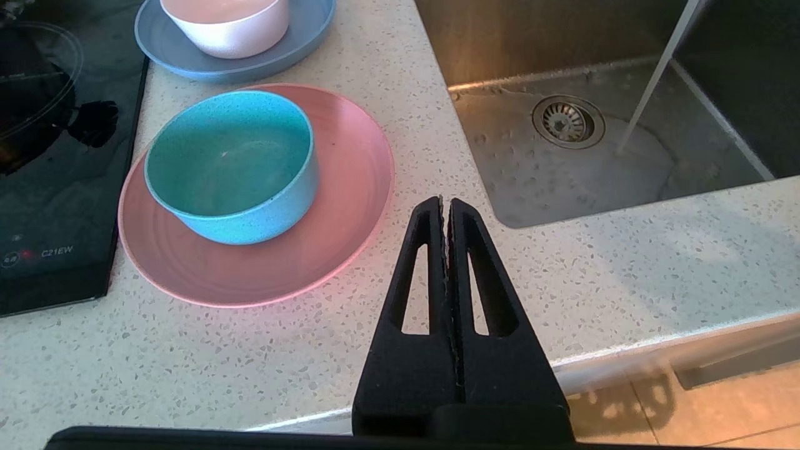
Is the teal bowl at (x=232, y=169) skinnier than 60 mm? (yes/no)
no
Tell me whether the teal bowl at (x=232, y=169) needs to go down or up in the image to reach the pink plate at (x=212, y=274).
down
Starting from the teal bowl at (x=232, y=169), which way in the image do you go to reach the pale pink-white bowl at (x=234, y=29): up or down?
up
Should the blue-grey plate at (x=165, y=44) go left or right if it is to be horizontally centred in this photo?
right
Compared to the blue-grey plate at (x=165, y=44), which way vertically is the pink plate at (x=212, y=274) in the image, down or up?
down
